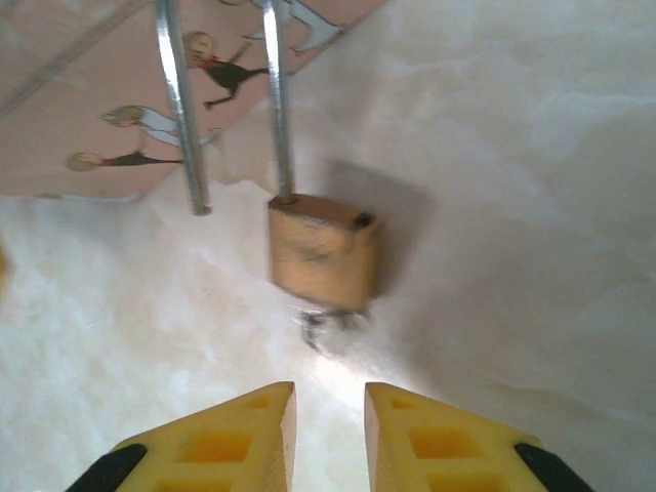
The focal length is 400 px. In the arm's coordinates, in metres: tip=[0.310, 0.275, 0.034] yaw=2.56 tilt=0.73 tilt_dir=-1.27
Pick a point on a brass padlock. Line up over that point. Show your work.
Brass padlock: pixel (324, 240)
Going straight down, the gripper lands at: (379, 375)
Error right in the image ≈ -0.001 m
Error up in the image ≈ 0.038 m
Image right, in the arm's axes = (cos(yaw), sin(yaw)) = (cos(2.56), sin(2.56)) = (-0.836, 0.549)
Image up, in the arm's axes = (-sin(yaw), cos(yaw)) = (-0.549, -0.836)
Move = error right × image right + error up × image up = -0.001 × (-0.836, 0.549) + 0.038 × (-0.549, -0.836) = (-0.020, -0.032) m
Goal = tip + move = (0.310, 0.275) + (-0.020, -0.032) = (0.290, 0.243) m
Distance to move = √((-0.020)² + (-0.032)²) = 0.038 m
Lined up before moving (within 0.02 m)? 0.038 ≥ 0.02, so no
